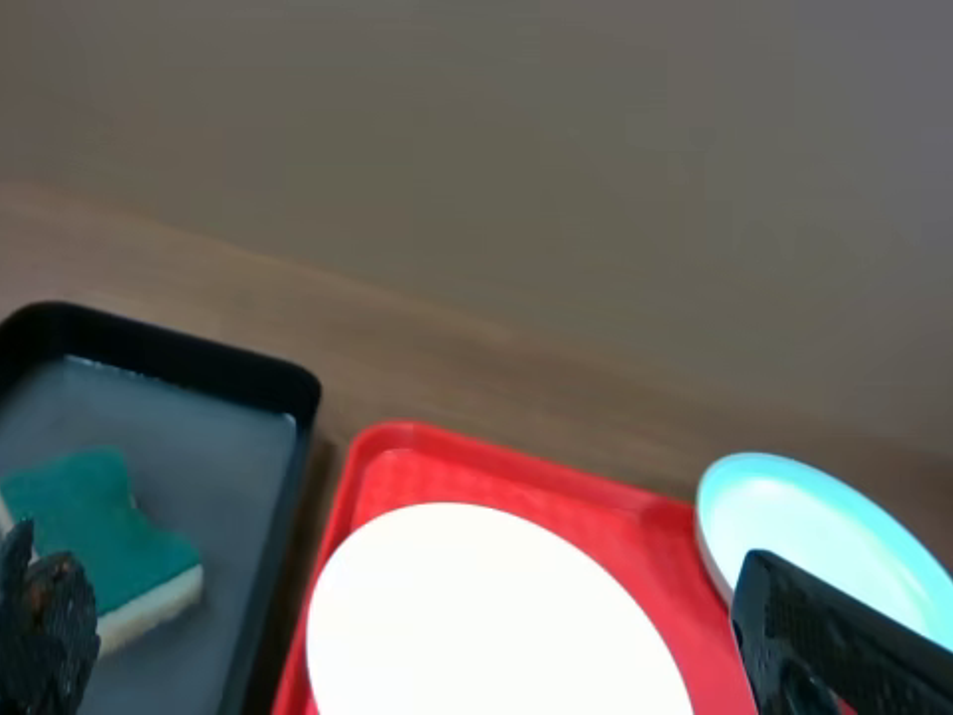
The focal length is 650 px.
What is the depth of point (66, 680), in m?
0.088
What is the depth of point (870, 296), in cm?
60.9
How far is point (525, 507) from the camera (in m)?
0.419
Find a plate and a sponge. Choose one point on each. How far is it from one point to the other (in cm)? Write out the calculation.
Plate: at (777, 507), depth ≈ 47.4 cm
Sponge: at (70, 493), depth ≈ 28.9 cm
Offset in the image plane ≈ 42.7 cm
Depth offset = 47.4 − 28.9 = 18.5 cm
Straight-line distance = √(offset in the image plane² + depth offset²) = √(42.7² + 18.5²) = 46.5 cm
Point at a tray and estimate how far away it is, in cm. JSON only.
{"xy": [80, 378], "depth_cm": 39.2}
